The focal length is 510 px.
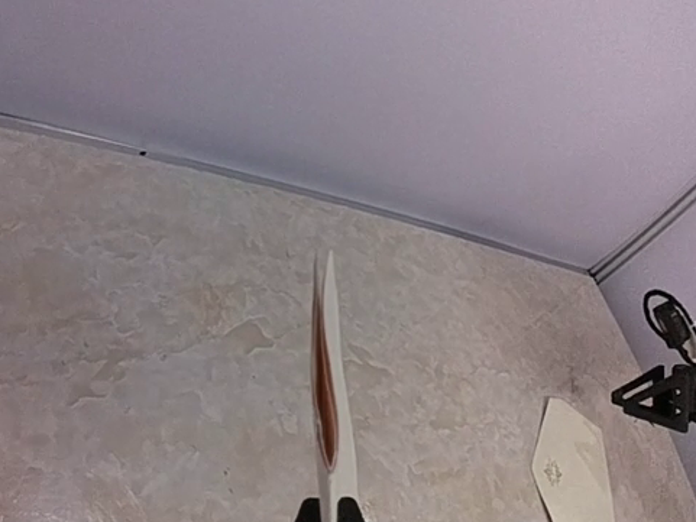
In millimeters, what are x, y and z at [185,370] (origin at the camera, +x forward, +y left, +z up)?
(358, 119, -81)

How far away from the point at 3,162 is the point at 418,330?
1.444 ft

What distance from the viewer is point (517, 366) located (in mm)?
602

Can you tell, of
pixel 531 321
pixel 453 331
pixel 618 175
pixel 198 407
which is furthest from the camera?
pixel 618 175

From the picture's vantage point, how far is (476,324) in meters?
0.61

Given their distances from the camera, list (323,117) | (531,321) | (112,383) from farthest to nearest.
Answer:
(531,321) > (323,117) > (112,383)

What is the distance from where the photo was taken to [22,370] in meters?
0.28

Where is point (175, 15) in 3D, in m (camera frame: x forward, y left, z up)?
(0.393, 0.148, 0.215)

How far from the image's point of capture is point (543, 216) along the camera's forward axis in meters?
0.79

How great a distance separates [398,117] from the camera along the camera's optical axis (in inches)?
21.97

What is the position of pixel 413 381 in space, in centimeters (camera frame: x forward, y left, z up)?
(48.6, -6.4, -11.6)

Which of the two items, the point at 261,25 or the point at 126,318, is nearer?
the point at 126,318

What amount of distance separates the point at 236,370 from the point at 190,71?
0.28 meters

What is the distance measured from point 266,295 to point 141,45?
0.838 ft

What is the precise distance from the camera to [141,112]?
46.0 cm

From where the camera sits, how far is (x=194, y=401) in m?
0.35

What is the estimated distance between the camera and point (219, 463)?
12.85 inches

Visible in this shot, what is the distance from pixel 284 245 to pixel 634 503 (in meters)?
0.58

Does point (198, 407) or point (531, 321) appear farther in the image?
point (531, 321)

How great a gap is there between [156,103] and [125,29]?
8.7cm

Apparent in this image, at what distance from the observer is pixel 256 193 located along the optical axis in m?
0.53

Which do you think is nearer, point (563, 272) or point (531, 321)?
point (531, 321)
